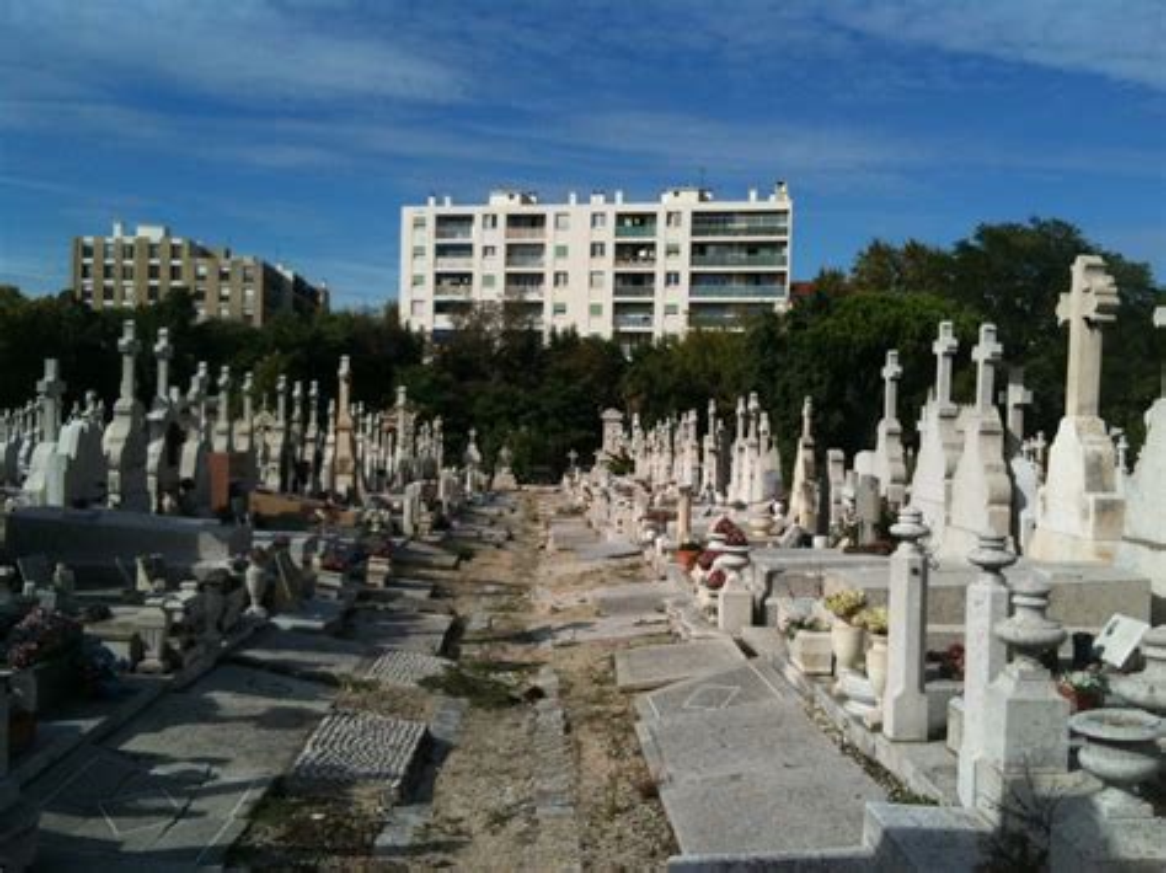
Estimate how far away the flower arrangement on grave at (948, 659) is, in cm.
858.6
